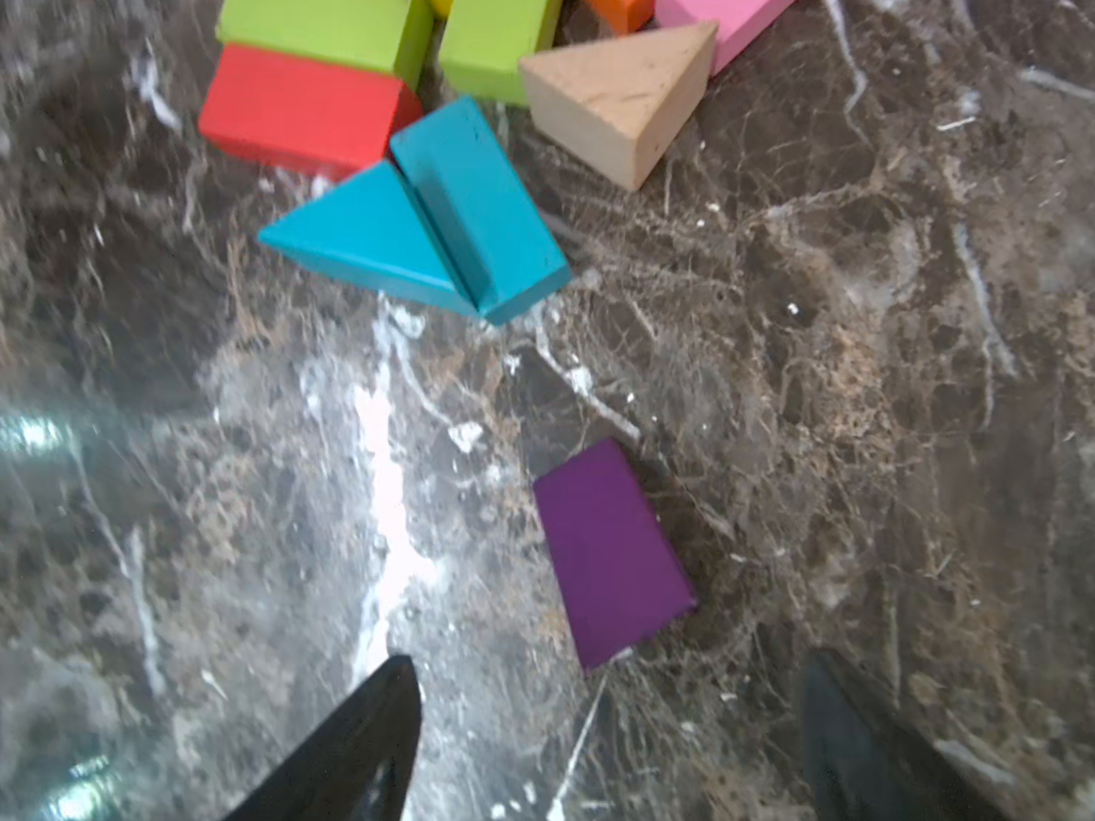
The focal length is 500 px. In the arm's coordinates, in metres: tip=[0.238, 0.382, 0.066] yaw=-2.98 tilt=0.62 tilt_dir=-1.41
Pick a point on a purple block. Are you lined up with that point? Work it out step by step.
Purple block: at (611, 550)
Going straight down, the gripper lands at: (614, 657)
Offset right in the image ≈ -0.001 m
Offset up in the image ≈ 0.019 m
Image right, in the arm's axes = (cos(yaw), sin(yaw)) = (cos(-2.98), sin(-2.98)) = (-0.987, -0.161)
Image up, in the arm's axes = (-sin(yaw), cos(yaw)) = (0.161, -0.987)
Move = offset right × image right + offset up × image up = -0.001 × (-0.987, -0.161) + 0.019 × (0.161, -0.987) = (0.004, -0.019) m
Goal = tip + move = (0.238, 0.382) + (0.004, -0.019) = (0.242, 0.363) m
Distance to move = √(0.004² + (-0.019)²) = 0.019 m
Lined up (within 0.02 m)? 0.019 < 0.02, so yes
